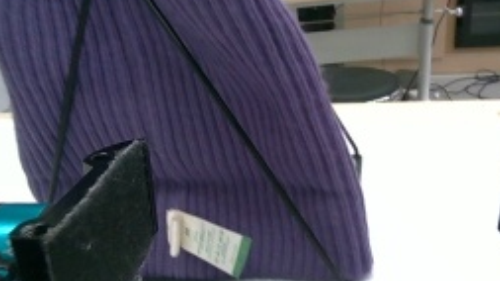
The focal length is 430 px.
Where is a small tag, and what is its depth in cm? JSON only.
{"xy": [206, 242], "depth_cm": 22.9}
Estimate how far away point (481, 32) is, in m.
2.39
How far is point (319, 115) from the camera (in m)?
0.19
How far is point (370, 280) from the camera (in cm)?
23.6
